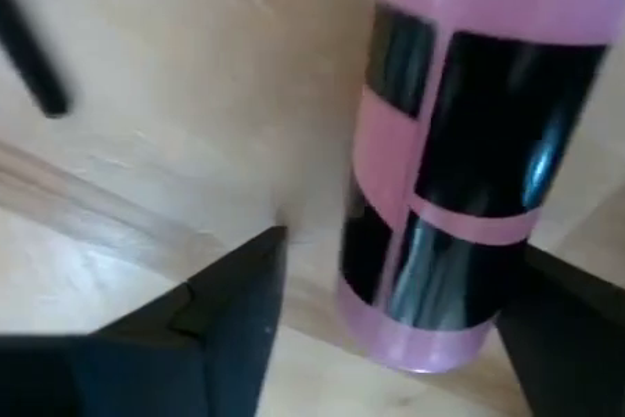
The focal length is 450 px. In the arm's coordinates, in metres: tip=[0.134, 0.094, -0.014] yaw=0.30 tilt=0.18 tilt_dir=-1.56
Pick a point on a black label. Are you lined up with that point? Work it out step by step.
Black label: at (481, 154)
Where the gripper would land: (386, 246)
Offset right in the image: about 0.010 m
Offset up in the image: about 0.042 m
Image right, in the arm's axes = (cos(yaw), sin(yaw)) = (cos(0.30), sin(0.30)) = (0.955, 0.296)
Image up, in the arm's axes = (-sin(yaw), cos(yaw)) = (-0.296, 0.955)
Move = offset right * image right + offset up * image up = 0.010 * (0.955, 0.296) + 0.042 * (-0.296, 0.955) = (-0.003, 0.043) m
Target = tip + move = (0.134, 0.094) + (-0.003, 0.043) = (0.131, 0.137) m
Length of the move = sqrt((-0.003)^2 + 0.043^2) = 0.043 m
Lined up (within 0.02 m)? 0.043 >= 0.02, so no
